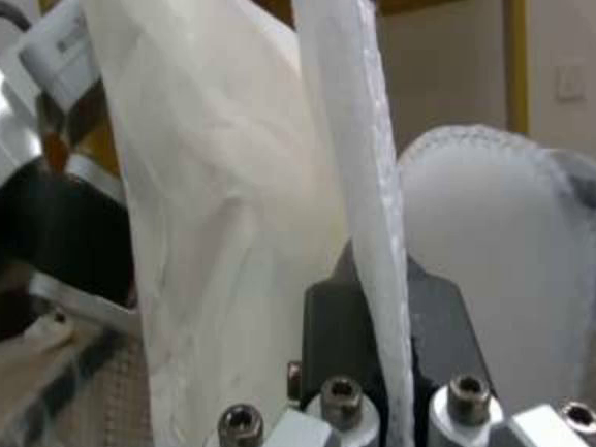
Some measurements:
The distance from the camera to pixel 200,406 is 15.6cm.
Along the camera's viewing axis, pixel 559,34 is 160.0cm out.
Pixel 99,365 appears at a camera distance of 20.8cm.
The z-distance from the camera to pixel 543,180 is 18.1cm.
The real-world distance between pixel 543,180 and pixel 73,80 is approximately 18.7cm.
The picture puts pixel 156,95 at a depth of 18.0cm.
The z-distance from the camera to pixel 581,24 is 157.6cm.
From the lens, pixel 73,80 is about 21.5cm away.
